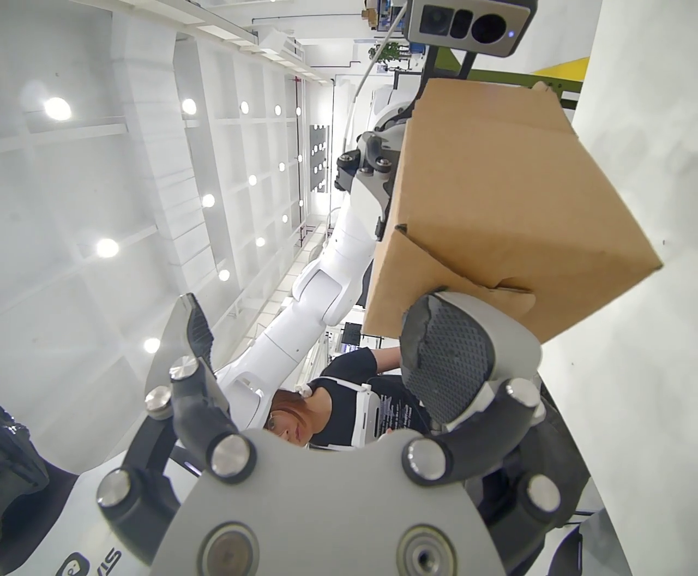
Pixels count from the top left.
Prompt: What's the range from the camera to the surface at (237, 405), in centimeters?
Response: 43.1 centimeters

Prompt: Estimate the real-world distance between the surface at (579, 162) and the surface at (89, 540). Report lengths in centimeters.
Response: 46.8 centimeters

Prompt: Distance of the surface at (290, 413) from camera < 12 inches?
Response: No

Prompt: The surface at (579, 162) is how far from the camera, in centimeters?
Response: 8.7 centimeters

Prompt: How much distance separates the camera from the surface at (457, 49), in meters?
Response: 0.143 meters

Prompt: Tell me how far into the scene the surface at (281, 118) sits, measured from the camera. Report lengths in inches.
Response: 240.9 inches

